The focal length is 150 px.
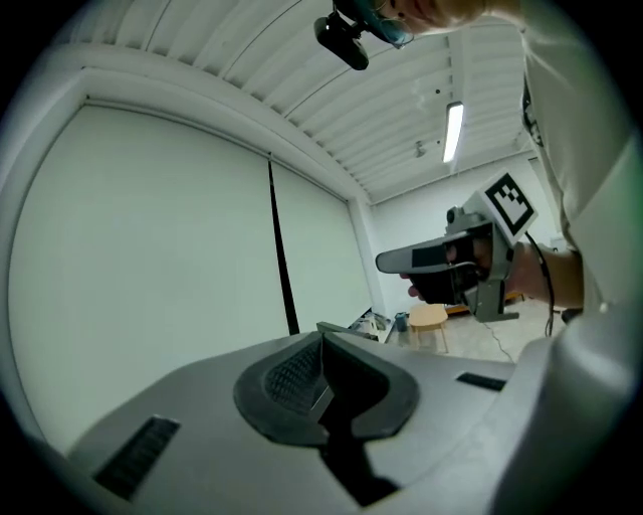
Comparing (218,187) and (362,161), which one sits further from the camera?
(362,161)

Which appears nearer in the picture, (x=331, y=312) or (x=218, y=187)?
(x=218, y=187)

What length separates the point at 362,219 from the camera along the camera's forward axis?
8.944 feet

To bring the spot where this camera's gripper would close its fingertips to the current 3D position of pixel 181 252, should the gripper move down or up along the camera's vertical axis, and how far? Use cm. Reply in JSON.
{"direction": "up", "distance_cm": 7.6}

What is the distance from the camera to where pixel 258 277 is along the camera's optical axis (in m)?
1.05

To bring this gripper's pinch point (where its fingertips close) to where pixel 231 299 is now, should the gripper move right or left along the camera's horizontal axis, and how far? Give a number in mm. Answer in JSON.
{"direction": "left", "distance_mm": 567}

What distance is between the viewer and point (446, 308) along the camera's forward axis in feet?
7.13

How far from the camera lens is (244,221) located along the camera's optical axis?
3.504 ft

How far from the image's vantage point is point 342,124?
1541 millimetres

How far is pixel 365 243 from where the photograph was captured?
105.36 inches

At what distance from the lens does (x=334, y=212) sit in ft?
7.60

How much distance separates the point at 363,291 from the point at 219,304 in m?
2.08

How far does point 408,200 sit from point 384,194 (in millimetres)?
578

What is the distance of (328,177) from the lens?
82.64 inches

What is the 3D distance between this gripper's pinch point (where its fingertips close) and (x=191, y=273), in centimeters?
93.1

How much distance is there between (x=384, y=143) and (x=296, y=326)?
269.6 cm

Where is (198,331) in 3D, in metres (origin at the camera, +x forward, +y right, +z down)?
(0.636, -0.660, 0.401)

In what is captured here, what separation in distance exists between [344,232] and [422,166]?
7.431 feet

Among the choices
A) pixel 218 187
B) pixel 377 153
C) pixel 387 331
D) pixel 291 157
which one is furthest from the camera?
pixel 387 331

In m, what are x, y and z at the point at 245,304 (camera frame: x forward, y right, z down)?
(0.918, -0.498, 0.312)

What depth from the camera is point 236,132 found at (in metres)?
1.05

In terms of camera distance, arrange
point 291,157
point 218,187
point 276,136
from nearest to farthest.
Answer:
point 218,187 → point 276,136 → point 291,157

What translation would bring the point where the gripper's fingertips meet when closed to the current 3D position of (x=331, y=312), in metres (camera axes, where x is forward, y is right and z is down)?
(1.461, 0.099, 0.541)

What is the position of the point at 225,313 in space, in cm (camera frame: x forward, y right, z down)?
(79.5, -57.4, 33.9)

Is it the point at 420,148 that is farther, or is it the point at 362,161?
the point at 362,161

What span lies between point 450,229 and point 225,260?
1.07m

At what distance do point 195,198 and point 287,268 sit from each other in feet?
2.83
